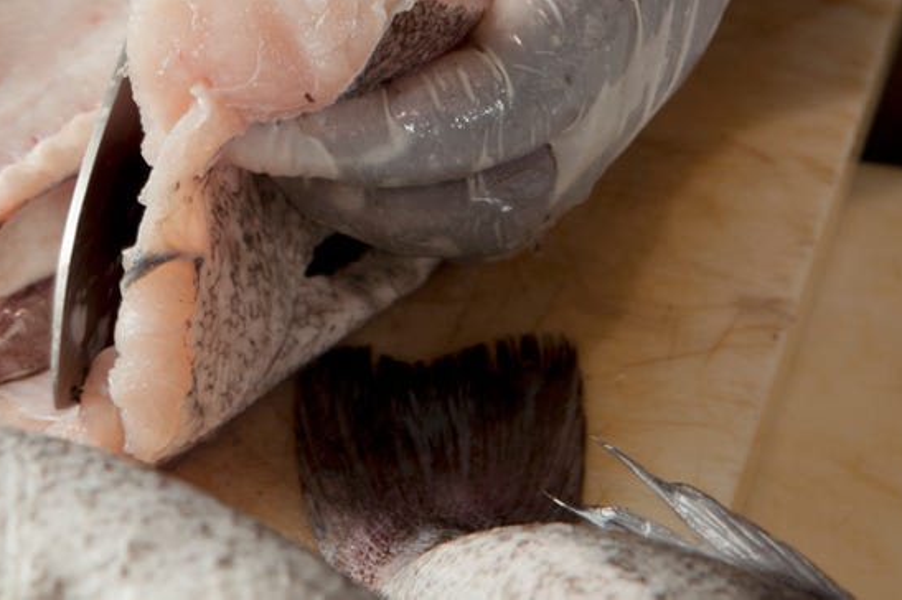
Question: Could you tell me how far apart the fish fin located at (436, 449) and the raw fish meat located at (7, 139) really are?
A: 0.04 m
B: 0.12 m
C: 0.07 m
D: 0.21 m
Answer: B

